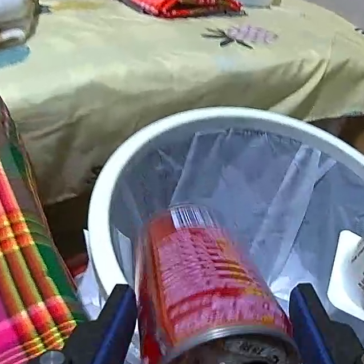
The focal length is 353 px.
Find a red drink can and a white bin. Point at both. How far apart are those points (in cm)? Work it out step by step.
Red drink can: pixel (210, 310), depth ~ 9.0 cm
White bin: pixel (125, 162), depth ~ 23.0 cm
Gap in the image plane ~ 7.9 cm
Depth gap = 23.0 - 9.0 = 14.0 cm
Distance = sqrt(gap in the image plane**2 + depth gap**2) = sqrt(7.9**2 + 14.0**2) = 16.1 cm
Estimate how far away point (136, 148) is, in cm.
24.1
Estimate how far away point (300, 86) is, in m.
0.706
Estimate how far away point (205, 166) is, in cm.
31.5
